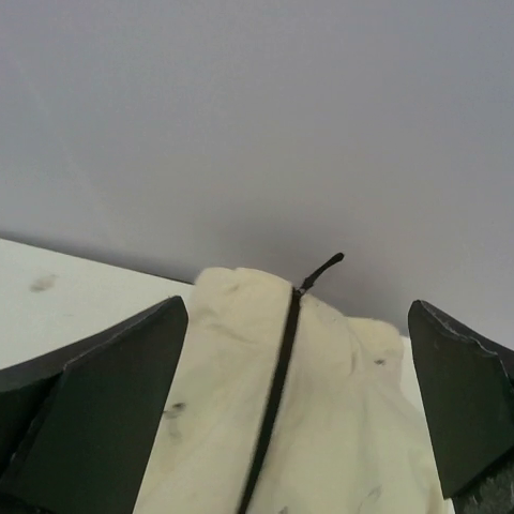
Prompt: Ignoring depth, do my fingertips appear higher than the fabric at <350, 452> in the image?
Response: Yes.

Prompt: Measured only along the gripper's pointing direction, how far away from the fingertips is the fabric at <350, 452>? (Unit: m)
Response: Looks like 0.011 meters.

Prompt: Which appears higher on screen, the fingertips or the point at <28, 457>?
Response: In the image, the fingertips appear higher than the point at <28, 457>.

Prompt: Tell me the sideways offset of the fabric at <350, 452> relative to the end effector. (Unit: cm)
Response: My estimate is 3.5 centimeters right.

